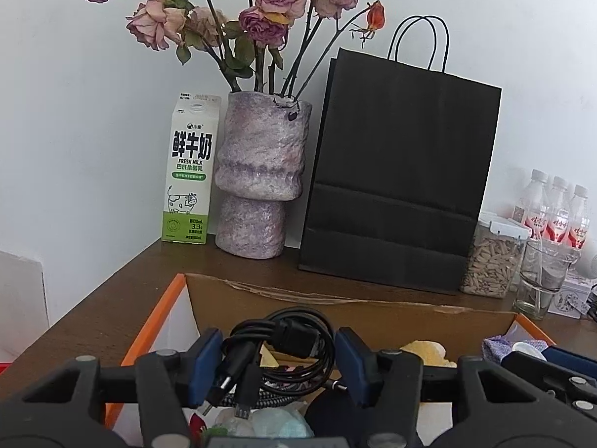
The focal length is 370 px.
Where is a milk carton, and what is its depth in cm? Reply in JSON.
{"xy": [196, 113], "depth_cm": 51.5}
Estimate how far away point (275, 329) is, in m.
0.157
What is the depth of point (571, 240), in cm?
54.7
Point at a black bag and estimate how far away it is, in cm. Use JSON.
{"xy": [407, 136], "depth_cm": 48.4}
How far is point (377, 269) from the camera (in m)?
0.533
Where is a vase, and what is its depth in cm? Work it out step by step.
Position in the image: (259, 162)
Opposite edges: (248, 258), (268, 95)
Apparent span = √((268 − 248)² + (258 − 95)²) = 164 px
True span ≈ 23.9 cm
Depth = focal length × true span ÷ apparent span = 370 × 23.9 ÷ 164 = 53.9 cm
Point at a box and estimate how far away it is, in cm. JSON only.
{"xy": [570, 301], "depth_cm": 49.0}
